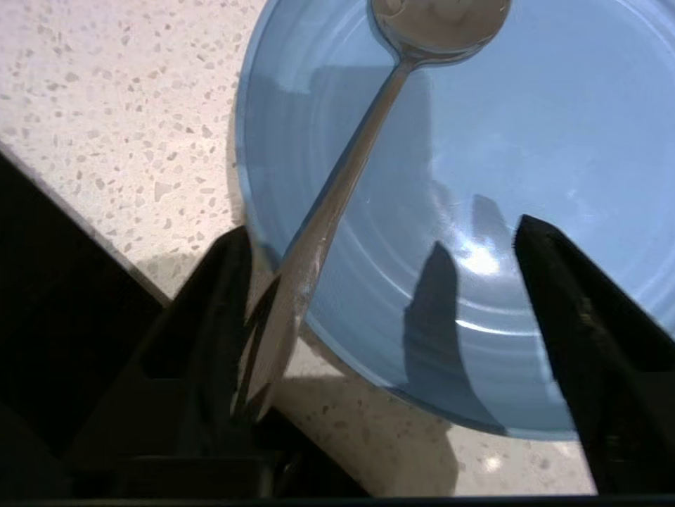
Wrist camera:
I want to know how far the spoon near (349, 175) is from the camera. Answer in cm. Answer in a sentence. -> It's about 15.6 cm away.
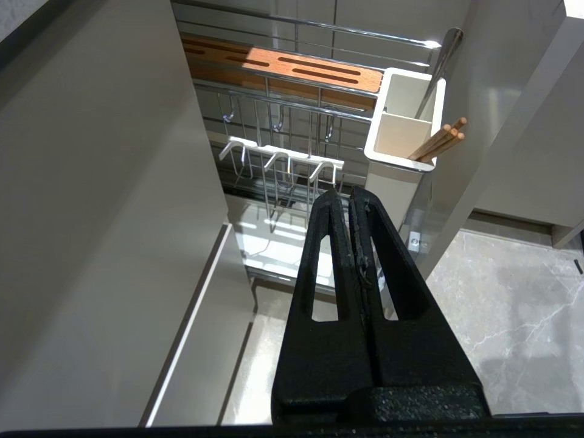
I want to know how far point (209, 21) is from the camera. Answer in cm. Answer in a sentence. -> It's about 62.3 cm away.
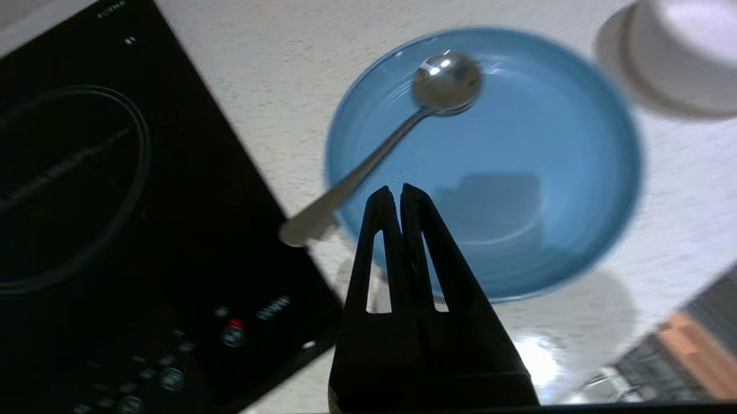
I want to know how far point (401, 177) is from the camera. Answer in cm. Answer in a sentence. -> It's about 26.0 cm away.
